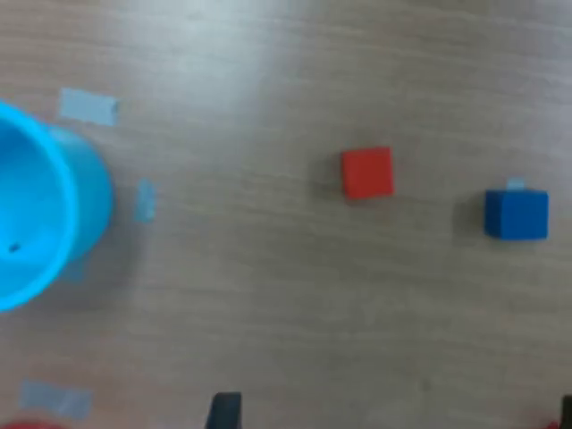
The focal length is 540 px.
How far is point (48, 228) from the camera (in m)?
0.32
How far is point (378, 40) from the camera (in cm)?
31.1
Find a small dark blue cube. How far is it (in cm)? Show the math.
Position in the image: (515, 214)
Endpoints: (516, 189), (516, 239)
Apparent span = 239 − 189 = 50 px
Physical span ≈ 2.7 cm
Distance = focal length × physical span / apparent span = 540 × 2.7 / 50 = 29.2 cm
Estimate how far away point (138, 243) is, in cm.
32.7
